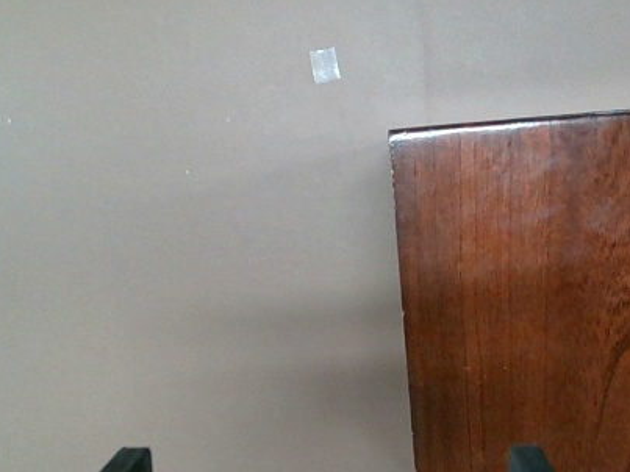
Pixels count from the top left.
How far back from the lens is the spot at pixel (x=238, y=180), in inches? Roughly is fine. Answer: 23in
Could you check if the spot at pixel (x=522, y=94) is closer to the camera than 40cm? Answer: Nope
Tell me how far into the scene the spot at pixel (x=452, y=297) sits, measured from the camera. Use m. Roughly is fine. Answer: 0.36m
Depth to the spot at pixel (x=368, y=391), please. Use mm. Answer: 594mm
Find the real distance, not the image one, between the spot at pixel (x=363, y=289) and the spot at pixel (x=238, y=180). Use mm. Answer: 159mm
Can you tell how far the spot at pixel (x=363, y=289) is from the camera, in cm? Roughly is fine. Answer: 58cm
